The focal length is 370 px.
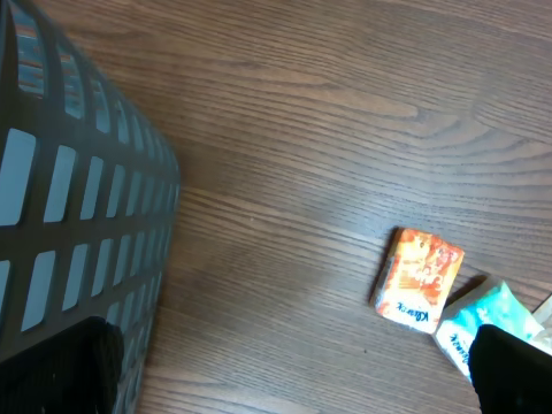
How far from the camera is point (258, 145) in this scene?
0.34 m

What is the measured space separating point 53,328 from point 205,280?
200mm

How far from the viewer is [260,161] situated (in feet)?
1.10

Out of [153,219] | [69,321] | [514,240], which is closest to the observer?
[69,321]

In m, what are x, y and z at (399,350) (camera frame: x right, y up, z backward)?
(0.110, -0.127, -0.326)

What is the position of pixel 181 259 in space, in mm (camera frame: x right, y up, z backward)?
(-85, -47, -341)

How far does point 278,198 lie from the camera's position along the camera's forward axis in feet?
1.10

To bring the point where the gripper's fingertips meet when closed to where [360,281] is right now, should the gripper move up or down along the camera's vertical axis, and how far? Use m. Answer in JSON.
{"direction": "down", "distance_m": 0.032}

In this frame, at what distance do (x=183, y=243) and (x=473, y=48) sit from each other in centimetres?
31.4

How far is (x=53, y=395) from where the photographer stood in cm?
7.6

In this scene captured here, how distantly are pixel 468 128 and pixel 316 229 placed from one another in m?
0.16

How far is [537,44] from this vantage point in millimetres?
322

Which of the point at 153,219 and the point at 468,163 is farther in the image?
the point at 468,163

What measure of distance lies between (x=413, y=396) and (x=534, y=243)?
6.81 inches

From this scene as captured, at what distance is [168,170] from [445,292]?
0.798 feet

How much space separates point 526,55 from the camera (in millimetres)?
322

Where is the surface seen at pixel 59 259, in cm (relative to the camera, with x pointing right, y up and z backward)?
(-7.7, -1.9, -13.6)

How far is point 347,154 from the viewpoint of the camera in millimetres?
332

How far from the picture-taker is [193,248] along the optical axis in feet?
1.11

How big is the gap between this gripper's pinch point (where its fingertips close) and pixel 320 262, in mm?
240

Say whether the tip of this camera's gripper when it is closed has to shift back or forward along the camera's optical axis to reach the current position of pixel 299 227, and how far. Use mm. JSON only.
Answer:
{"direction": "forward", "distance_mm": 238}

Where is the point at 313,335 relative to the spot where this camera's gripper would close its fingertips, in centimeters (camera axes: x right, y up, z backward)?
(3.0, -8.0, -23.6)

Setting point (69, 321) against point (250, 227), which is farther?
point (250, 227)

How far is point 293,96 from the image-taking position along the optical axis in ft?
1.10

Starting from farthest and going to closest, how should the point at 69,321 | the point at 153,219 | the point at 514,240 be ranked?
the point at 514,240 > the point at 153,219 > the point at 69,321

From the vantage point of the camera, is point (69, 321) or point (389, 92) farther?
point (389, 92)

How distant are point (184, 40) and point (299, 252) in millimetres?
219
